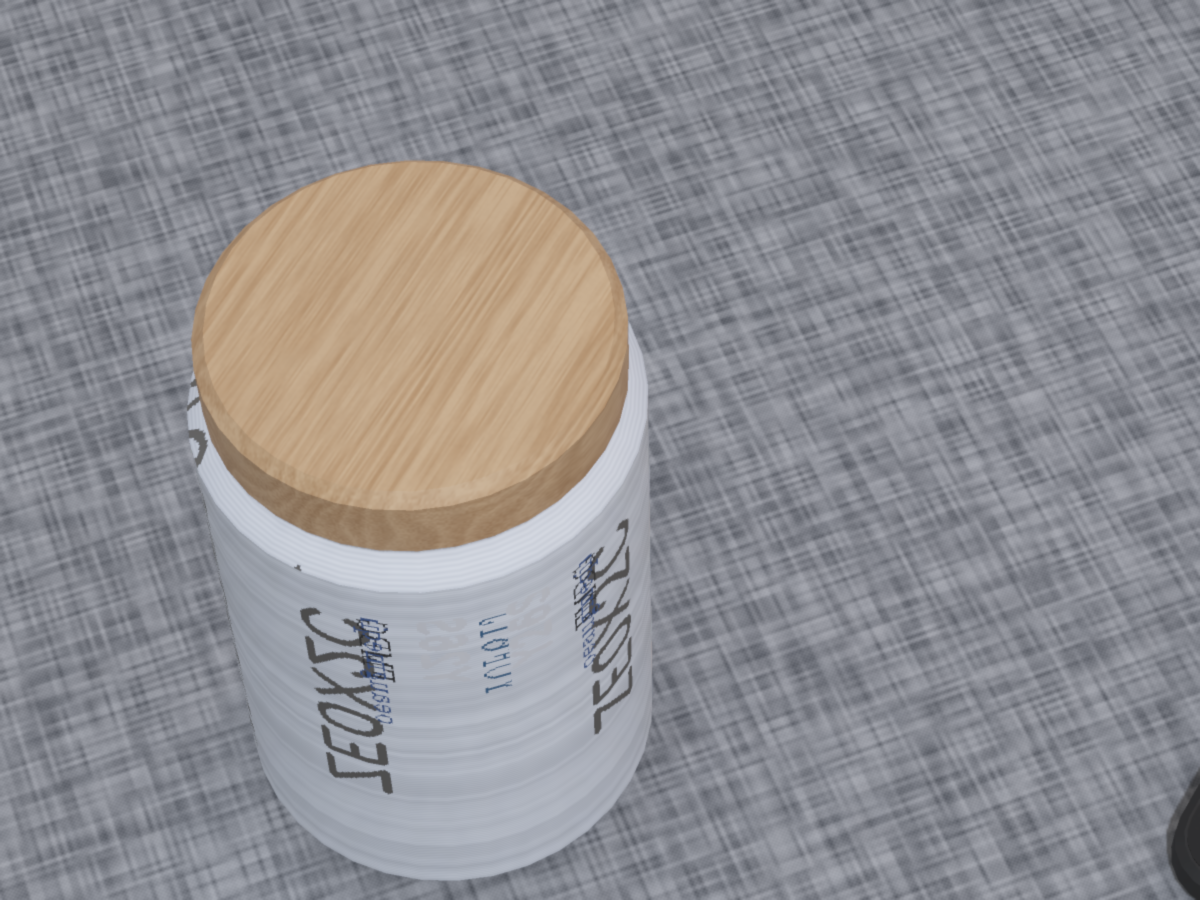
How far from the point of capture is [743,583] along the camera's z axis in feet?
1.981

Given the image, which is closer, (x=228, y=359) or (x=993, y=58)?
(x=228, y=359)

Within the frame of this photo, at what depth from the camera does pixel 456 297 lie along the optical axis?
492 mm

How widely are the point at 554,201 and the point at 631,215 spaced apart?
0.496 feet

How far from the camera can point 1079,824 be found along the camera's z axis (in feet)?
1.882

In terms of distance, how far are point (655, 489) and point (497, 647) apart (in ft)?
0.389

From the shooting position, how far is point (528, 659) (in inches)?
20.08

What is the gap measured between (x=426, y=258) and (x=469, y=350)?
0.019 metres

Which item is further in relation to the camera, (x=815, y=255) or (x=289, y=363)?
(x=815, y=255)

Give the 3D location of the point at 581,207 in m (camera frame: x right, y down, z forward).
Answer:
(-0.004, -0.049, 0.656)

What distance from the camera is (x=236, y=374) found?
19.09 inches

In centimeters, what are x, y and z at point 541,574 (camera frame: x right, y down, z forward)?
(-0.9, 1.9, 49.2)

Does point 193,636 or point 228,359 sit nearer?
point 228,359

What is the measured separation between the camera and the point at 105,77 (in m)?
0.679

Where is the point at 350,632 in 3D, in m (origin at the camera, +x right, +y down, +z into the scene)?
(-0.038, 0.028, 0.498)

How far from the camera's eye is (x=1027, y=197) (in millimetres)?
655

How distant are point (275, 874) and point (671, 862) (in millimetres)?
70

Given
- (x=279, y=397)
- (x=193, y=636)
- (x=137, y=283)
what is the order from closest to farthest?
(x=279, y=397) < (x=193, y=636) < (x=137, y=283)

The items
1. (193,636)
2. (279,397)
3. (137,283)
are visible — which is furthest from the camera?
(137,283)

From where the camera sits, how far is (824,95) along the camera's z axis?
672 mm

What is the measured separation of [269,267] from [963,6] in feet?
0.778

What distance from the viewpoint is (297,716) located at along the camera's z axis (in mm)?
531

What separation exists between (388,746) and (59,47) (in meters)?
0.222
